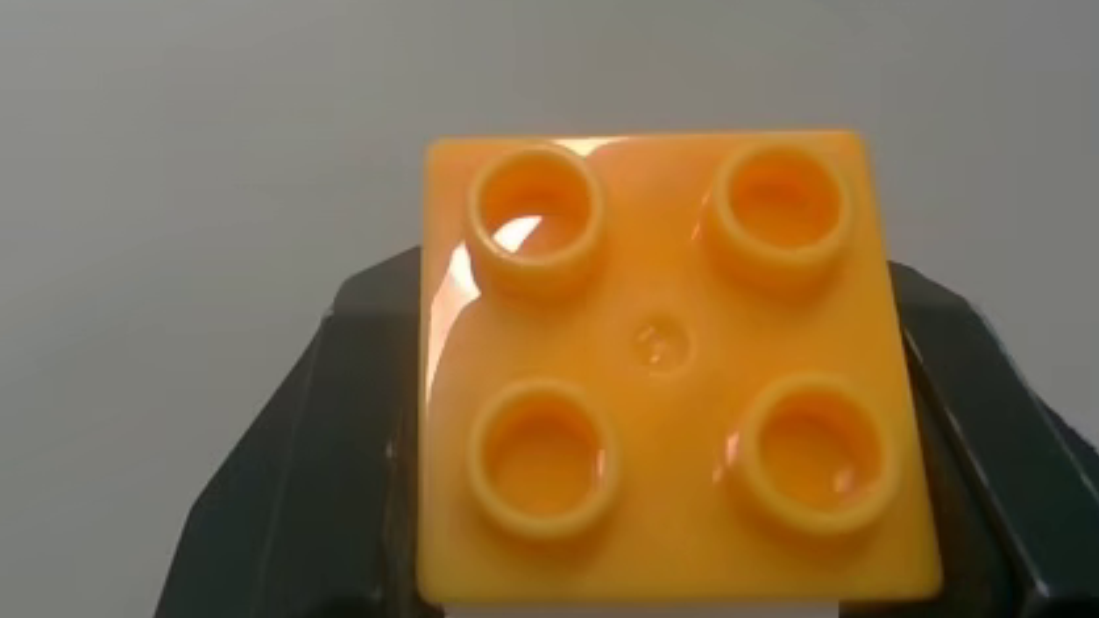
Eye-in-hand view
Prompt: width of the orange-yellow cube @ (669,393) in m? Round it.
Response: 0.03 meters

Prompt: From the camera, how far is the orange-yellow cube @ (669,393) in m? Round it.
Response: 0.07 meters

